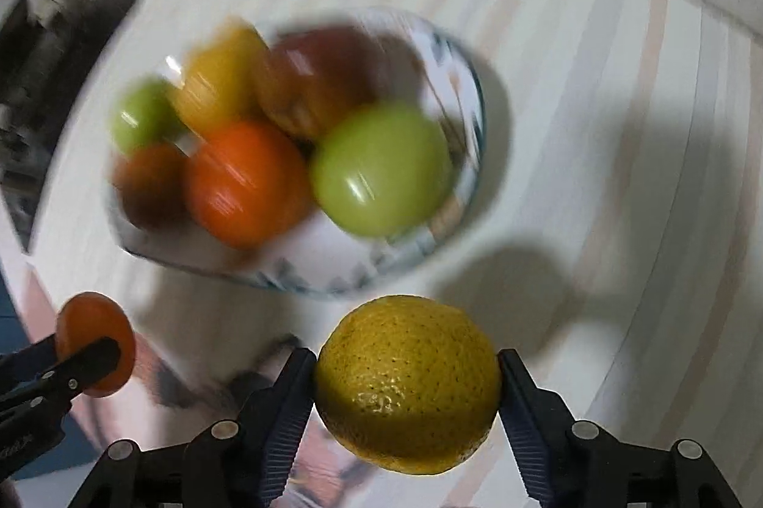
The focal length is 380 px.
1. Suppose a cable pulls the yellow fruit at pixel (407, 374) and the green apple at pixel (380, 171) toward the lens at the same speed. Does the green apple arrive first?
No.
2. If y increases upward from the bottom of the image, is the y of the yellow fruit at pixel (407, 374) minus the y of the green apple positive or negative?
Negative.
